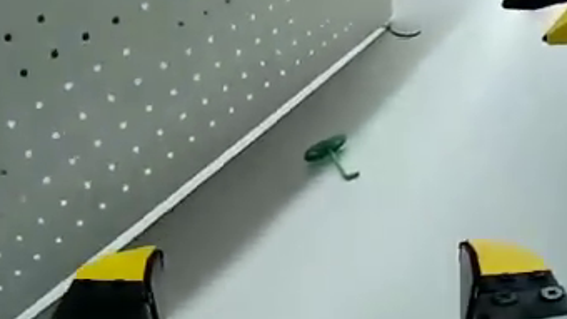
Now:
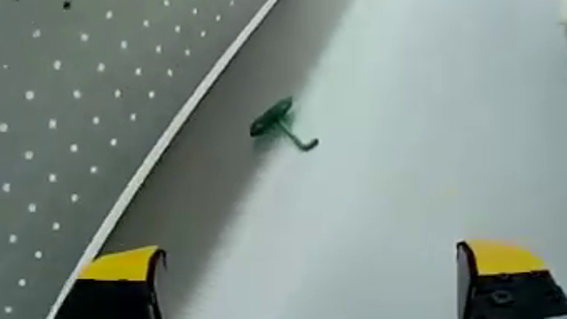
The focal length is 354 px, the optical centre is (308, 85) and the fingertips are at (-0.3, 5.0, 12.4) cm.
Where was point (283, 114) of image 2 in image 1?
[335, 148]
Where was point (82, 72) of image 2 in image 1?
[157, 92]
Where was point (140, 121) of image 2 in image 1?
[198, 143]
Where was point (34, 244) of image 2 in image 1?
[79, 214]
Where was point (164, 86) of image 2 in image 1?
[224, 119]
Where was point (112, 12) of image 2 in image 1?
[191, 50]
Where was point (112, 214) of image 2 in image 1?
[157, 210]
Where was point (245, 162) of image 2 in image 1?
[296, 182]
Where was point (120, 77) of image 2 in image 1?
[189, 103]
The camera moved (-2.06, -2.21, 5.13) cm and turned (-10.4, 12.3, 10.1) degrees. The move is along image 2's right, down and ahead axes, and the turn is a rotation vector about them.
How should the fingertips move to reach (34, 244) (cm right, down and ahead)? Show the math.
Same point in image 1: (79, 214)
Lens distortion: too large to triangulate
Depth by eye ≈ 16.3 cm
Right of the camera ≈ -18.2 cm
Down from the camera ≈ 10.5 cm
From the fingertips = (right, down, depth) - fingertips = (-18.2, 10.5, 16.3) - (-0.3, 5.0, 12.4) = (-17.9, 5.5, 3.9) cm
Would the fingertips close on that exact spot? no
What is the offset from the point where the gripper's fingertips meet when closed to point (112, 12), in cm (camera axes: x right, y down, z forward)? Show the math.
Same point in image 1: (191, 50)
Lens distortion: too large to triangulate
Depth by eye ≈ 20.9 cm
Right of the camera ≈ -13.2 cm
Down from the camera ≈ -4.9 cm
From the fingertips = (right, down, depth) - fingertips = (-13.2, -4.9, 20.9) - (-0.3, 5.0, 12.4) = (-12.9, -9.9, 8.5) cm
Would the fingertips close on that exact spot? no
